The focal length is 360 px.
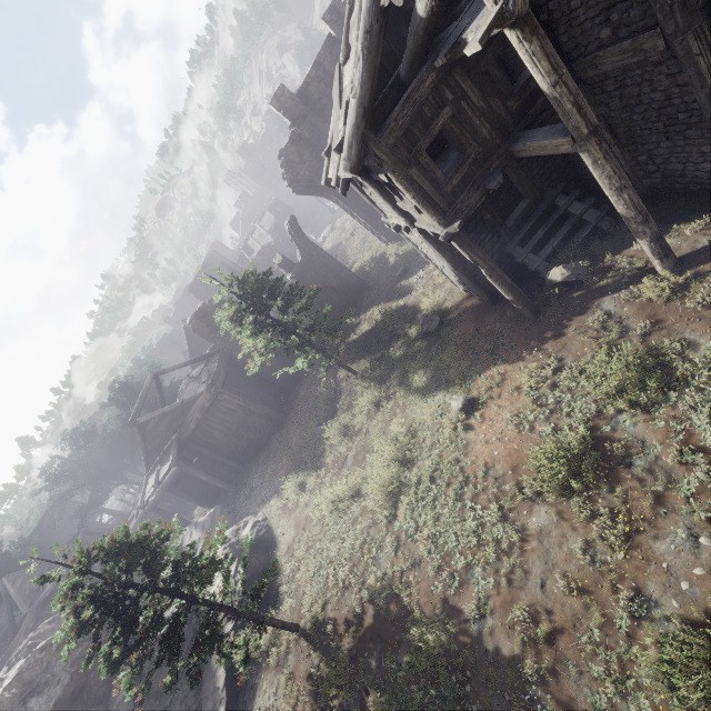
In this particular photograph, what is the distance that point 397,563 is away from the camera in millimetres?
10594

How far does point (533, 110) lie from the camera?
8883 mm

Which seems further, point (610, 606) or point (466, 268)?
point (466, 268)

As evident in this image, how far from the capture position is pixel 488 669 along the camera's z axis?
7.36 m

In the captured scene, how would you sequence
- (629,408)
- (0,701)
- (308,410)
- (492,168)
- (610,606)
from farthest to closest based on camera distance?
(308,410) > (0,701) > (492,168) > (629,408) > (610,606)

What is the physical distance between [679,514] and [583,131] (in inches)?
290

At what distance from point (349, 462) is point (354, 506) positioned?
2.32m

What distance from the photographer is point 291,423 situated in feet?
74.3

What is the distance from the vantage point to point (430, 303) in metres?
17.3

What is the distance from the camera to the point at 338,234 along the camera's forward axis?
43.3 m

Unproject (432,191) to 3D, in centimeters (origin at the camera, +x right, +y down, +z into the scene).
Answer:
(203, -431, 935)

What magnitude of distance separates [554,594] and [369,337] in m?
15.3

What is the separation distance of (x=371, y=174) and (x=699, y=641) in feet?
38.4

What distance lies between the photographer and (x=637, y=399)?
7.88m

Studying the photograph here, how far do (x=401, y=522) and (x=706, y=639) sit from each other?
7.21 meters

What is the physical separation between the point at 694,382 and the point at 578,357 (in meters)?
2.64

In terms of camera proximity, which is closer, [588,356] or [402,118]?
[402,118]

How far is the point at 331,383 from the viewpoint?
20.9 meters

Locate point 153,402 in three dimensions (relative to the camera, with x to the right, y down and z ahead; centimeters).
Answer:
(-2405, 563, 4241)

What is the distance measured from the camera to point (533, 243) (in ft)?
39.8

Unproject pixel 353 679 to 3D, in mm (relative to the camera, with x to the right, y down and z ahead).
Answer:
(-45, 8761, 9617)

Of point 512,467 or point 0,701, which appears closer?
point 512,467

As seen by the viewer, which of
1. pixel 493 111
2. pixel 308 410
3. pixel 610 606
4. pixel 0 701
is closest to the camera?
pixel 610 606
